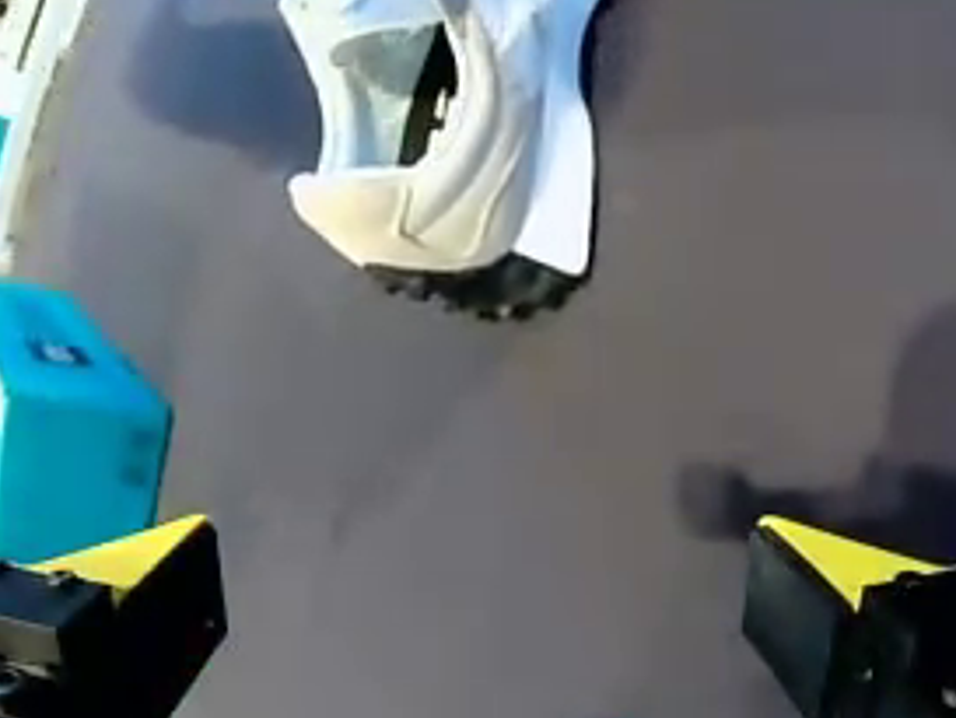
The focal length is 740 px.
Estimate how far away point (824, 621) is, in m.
0.082
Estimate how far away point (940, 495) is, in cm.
20.8
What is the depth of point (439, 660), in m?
0.328
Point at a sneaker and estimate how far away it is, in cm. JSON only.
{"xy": [463, 64], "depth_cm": 27.9}
